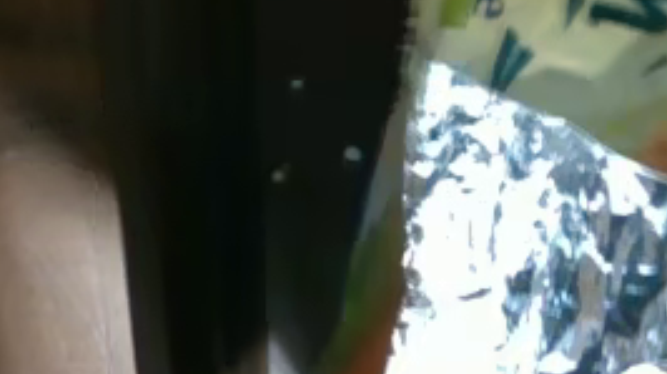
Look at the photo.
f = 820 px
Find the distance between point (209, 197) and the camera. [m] 0.102 m
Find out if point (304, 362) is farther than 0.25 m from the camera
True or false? false
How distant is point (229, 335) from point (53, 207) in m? 0.029 m
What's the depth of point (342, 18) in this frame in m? 0.092 m
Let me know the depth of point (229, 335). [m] 0.111 m
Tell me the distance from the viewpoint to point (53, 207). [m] 0.102 m
